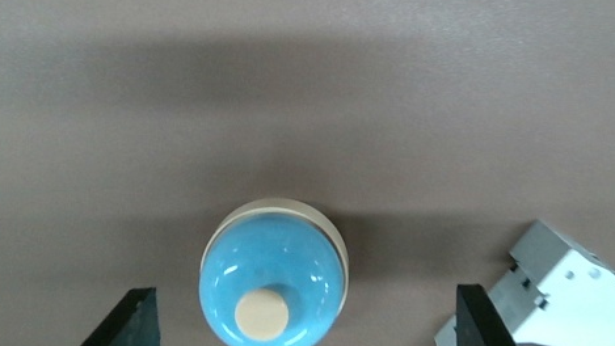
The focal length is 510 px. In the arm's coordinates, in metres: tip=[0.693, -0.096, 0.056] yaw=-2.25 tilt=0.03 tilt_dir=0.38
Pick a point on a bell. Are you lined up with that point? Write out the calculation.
Bell: at (274, 277)
Spot straight below the gripper: (313, 257)
Offset right in the image ≈ -0.014 m
Offset up in the image ≈ -0.005 m
Image right, in the arm's axes = (cos(yaw), sin(yaw)) = (cos(-2.25), sin(-2.25)) = (-0.628, -0.778)
Image up, in the arm's axes = (-sin(yaw), cos(yaw)) = (0.778, -0.628)
Move = offset right * image right + offset up * image up = -0.014 * (-0.628, -0.778) + (-0.005) * (0.778, -0.628) = (0.005, 0.014) m
New position = tip + move = (0.693, -0.096) + (0.005, 0.014) = (0.698, -0.082) m
Distance to move = sqrt(0.005^2 + 0.014^2) = 0.015 m
Lined up (within 0.02 m)? 0.015 < 0.02, so yes
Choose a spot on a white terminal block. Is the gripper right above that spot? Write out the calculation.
White terminal block: at (560, 312)
Spot straight below the gripper: (313, 257)
Offset right in the image ≈ 0.094 m
Offset up in the image ≈ -0.021 m
Image right, in the arm's axes = (cos(yaw), sin(yaw)) = (cos(-2.25), sin(-2.25)) = (-0.628, -0.778)
Image up, in the arm's axes = (-sin(yaw), cos(yaw)) = (0.778, -0.628)
Move = offset right * image right + offset up * image up = 0.094 * (-0.628, -0.778) + (-0.021) * (0.778, -0.628) = (-0.075, -0.060) m
New position = tip + move = (0.693, -0.096) + (-0.075, -0.060) = (0.618, -0.156) m
Distance to move = sqrt((-0.075)^2 + (-0.060)^2) = 0.096 m
Lined up (within 0.02 m)? 0.096 >= 0.02, so no
